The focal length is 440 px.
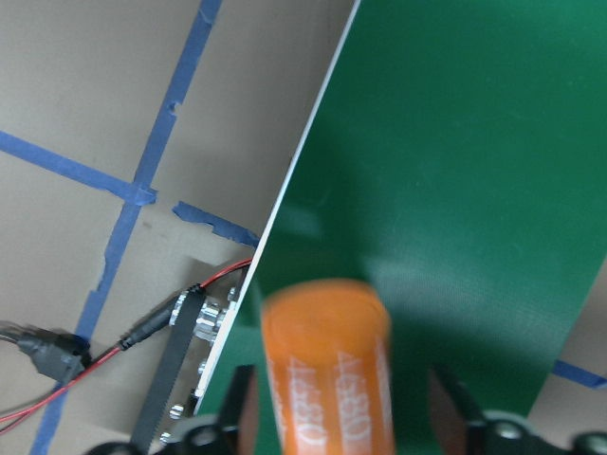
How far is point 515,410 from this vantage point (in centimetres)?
21.0

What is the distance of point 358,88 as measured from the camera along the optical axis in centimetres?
18.2

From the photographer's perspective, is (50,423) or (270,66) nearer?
(270,66)

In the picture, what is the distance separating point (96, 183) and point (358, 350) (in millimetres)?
176

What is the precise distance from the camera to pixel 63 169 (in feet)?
0.806

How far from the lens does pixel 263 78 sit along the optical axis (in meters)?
0.248

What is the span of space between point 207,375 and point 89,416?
126 mm

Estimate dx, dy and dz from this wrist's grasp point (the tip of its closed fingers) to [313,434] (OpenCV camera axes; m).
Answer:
(-0.010, 0.018, 0.000)

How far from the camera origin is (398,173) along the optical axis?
0.189 meters

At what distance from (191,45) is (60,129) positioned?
8.6 cm

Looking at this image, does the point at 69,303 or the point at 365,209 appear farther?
the point at 69,303

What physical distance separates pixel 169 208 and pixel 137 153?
0.116 feet

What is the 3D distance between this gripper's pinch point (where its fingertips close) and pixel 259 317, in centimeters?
5.0

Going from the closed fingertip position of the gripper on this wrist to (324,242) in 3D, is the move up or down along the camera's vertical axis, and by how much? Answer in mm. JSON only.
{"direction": "up", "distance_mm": 52}

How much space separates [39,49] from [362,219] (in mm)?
196

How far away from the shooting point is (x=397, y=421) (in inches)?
8.14

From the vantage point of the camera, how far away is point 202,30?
24.1cm

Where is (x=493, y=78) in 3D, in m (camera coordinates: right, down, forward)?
(0.080, -0.064, 0.186)

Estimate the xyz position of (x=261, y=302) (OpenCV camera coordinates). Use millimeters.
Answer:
(-20, 32, 192)

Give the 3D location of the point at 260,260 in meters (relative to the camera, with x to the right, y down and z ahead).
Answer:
(-0.020, 0.013, 0.189)

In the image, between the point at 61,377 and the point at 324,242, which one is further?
the point at 61,377

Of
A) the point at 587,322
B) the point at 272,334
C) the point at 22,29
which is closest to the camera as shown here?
the point at 272,334

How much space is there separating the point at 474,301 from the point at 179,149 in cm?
17.5

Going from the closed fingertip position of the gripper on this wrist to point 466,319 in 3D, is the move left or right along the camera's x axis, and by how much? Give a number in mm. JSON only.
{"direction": "right", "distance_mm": 61}

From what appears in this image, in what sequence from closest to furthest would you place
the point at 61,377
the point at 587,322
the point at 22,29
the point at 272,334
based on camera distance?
the point at 272,334, the point at 22,29, the point at 61,377, the point at 587,322

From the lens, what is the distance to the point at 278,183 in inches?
10.14

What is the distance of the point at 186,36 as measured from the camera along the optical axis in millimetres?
240
